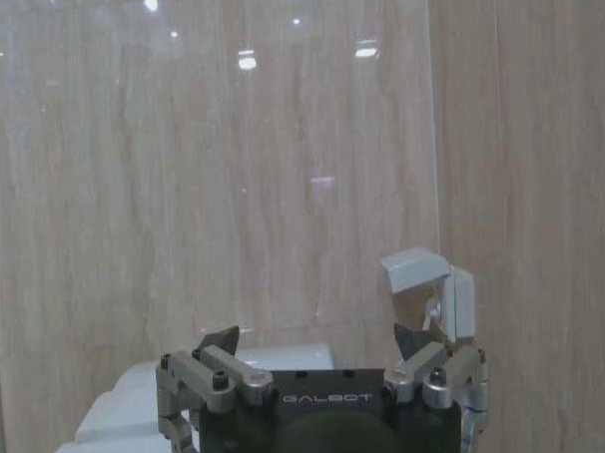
For the spot at (579, 120) versus the spot at (239, 196), closer to the camera is the spot at (579, 120).
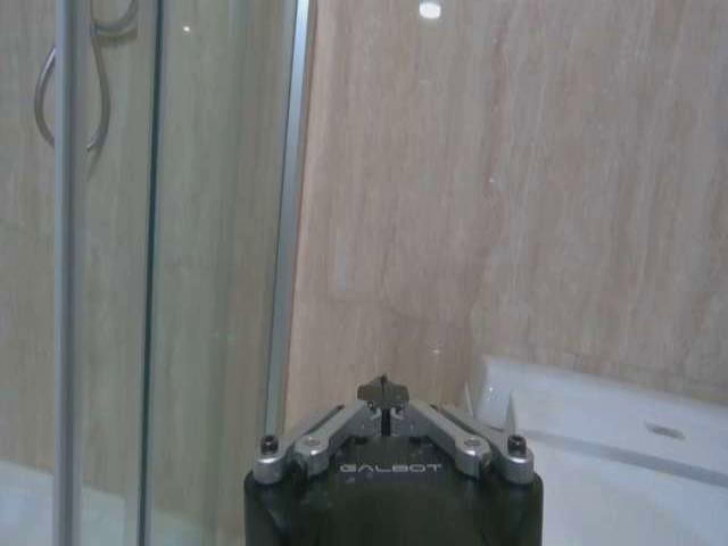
For the spot at (87, 520) versus the spot at (564, 110), closer to the camera is the spot at (87, 520).
